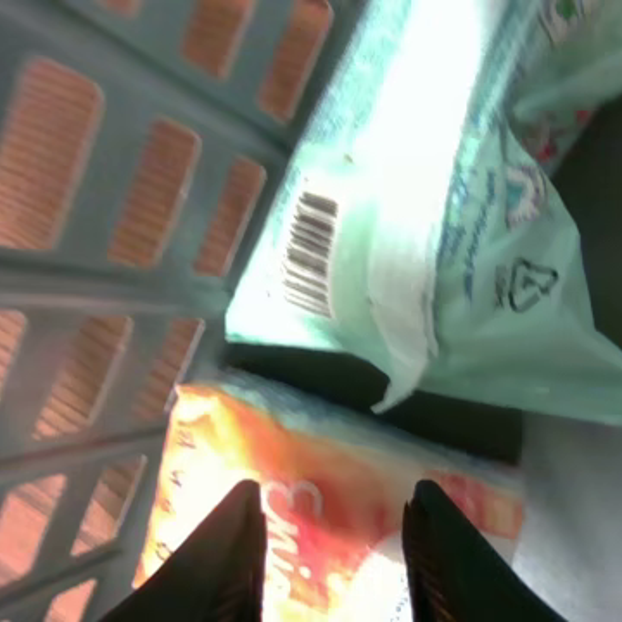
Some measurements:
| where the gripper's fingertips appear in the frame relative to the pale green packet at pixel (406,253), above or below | Below. |
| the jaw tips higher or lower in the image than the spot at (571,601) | Higher. |
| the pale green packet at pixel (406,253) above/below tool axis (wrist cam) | 4.1 centimeters up. |
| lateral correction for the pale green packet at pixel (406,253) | Right. |
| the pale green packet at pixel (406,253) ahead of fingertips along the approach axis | 1.4 centimeters. |
